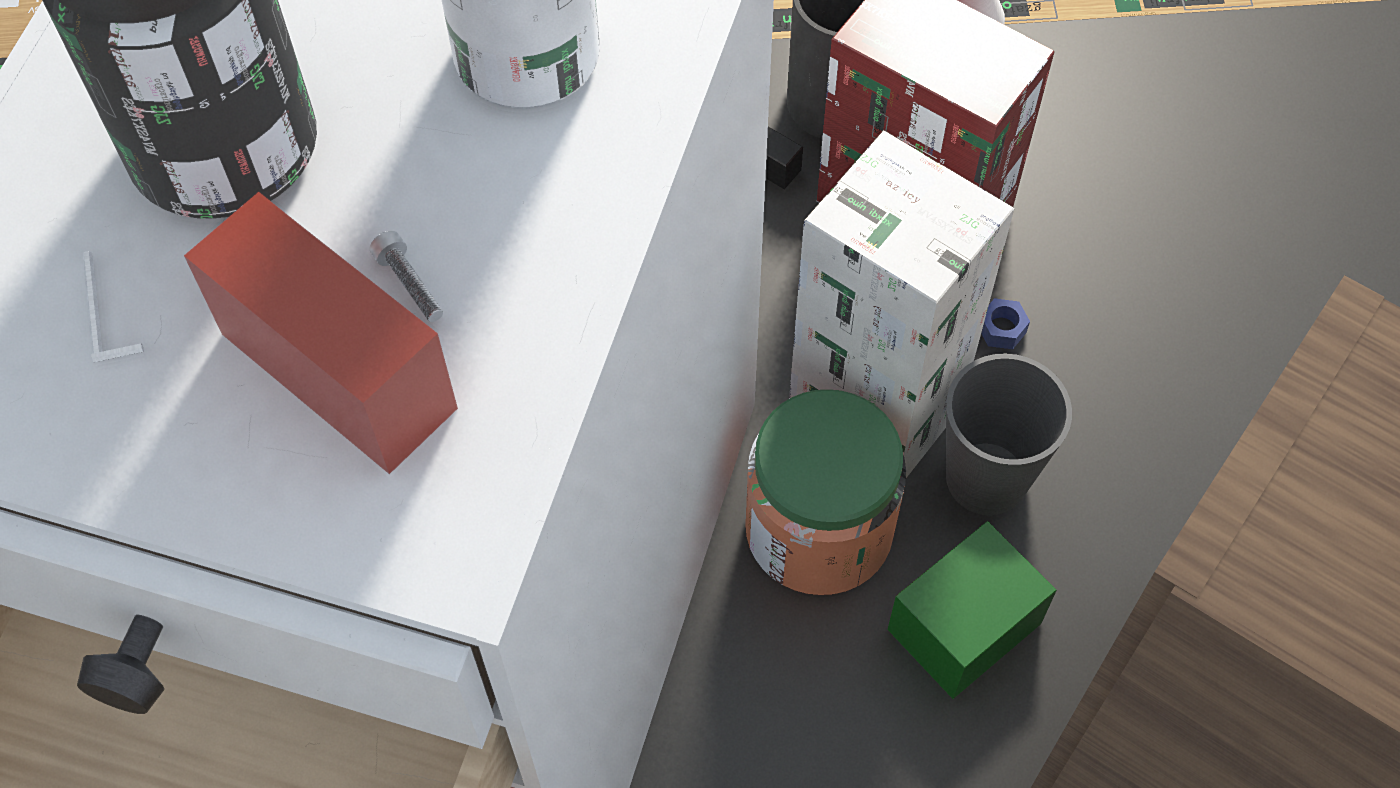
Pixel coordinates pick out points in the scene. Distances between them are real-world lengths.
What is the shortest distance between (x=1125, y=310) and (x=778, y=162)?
229mm

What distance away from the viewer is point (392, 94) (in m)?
0.639

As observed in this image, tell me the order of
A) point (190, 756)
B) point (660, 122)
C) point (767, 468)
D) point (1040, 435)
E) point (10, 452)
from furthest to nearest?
point (1040, 435), point (767, 468), point (190, 756), point (660, 122), point (10, 452)

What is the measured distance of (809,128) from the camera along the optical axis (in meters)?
1.133

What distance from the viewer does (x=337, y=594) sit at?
549 mm

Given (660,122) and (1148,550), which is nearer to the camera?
(660,122)

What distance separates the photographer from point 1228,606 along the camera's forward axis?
650 mm

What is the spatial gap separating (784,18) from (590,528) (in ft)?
4.606

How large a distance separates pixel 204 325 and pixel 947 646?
1.528 ft

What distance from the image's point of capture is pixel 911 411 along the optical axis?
3.058 feet

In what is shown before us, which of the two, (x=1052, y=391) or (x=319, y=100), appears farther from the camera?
(x=1052, y=391)

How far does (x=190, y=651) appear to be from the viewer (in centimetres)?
61.0

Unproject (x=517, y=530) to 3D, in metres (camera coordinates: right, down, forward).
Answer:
(-0.057, 0.043, 0.558)

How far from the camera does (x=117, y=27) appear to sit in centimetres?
52.5

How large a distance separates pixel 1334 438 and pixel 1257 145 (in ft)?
1.625

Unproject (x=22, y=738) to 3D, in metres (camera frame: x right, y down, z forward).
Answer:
(-0.264, 0.134, 0.692)

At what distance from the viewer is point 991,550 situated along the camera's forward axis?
0.947 m
